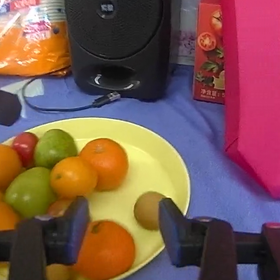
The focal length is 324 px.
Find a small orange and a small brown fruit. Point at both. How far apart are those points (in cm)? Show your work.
Small orange: at (73, 177), depth ≈ 21.8 cm
Small brown fruit: at (150, 209), depth ≈ 21.0 cm
Offset in the image plane ≈ 5.5 cm
Depth offset = 21.8 - 21.0 = 0.8 cm
Straight-line distance = √(offset in the image plane² + depth offset²) = √(5.5² + 0.8²) = 5.6 cm
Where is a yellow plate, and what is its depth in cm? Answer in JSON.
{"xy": [162, 160], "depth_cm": 27.1}
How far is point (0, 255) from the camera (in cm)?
8.6
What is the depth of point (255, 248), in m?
0.086
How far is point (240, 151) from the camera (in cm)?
21.5
